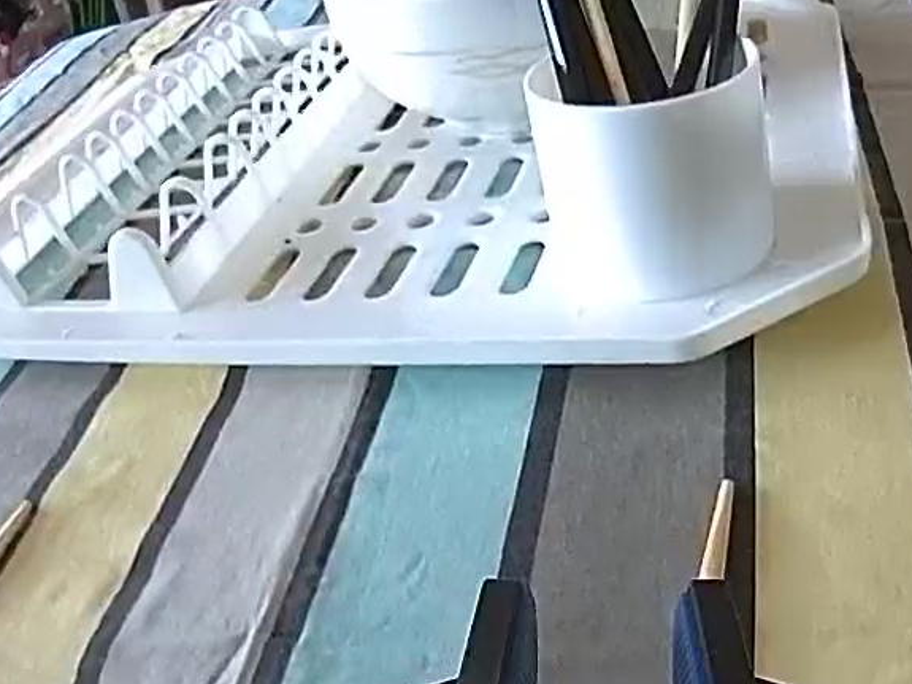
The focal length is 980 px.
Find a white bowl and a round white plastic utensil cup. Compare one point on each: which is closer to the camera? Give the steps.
White bowl: at (430, 0), depth ≈ 31.9 cm
Round white plastic utensil cup: at (660, 192), depth ≈ 25.8 cm
Comparison: 25.8 < 31.9
Answer: round white plastic utensil cup
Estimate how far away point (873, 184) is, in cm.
33.7
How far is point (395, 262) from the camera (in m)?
0.325
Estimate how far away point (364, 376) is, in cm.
28.6
